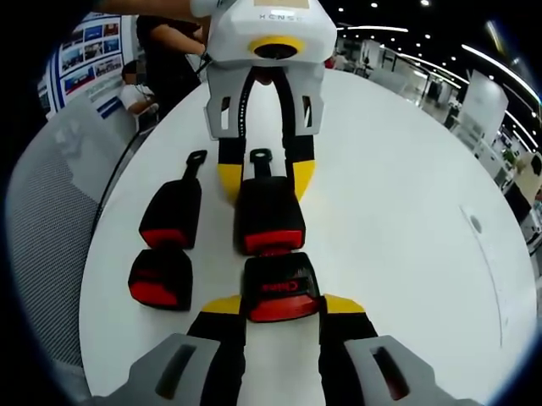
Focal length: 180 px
(1) Tell me the distance from the camera to the spot at pixel x=364, y=118. (in millimeters)
Solution: 364
(2) Tell me the distance from the camera to the spot at pixel x=194, y=151. (in millimeters)
Solution: 242
(3) Tell me the distance from the camera to the spot at pixel x=182, y=108. (in millimeters)
Solution: 396
(4) Tell me the distance from the camera to the spot at pixel x=362, y=238. (in millimeters)
Solution: 163
(5) Tell me the distance from the camera to the spot at pixel x=138, y=109. (in millimeters)
Solution: 995
(6) Tell me the distance from the camera to the spot at pixel x=207, y=97. (in millimeters)
Solution: 446
(7) The spot at pixel x=207, y=97 is how far from the spot at pixel x=182, y=108, in millimeters?
Solution: 94
(8) What distance is the spot at pixel x=251, y=135 from the camera at, in millimeters?
Solution: 276
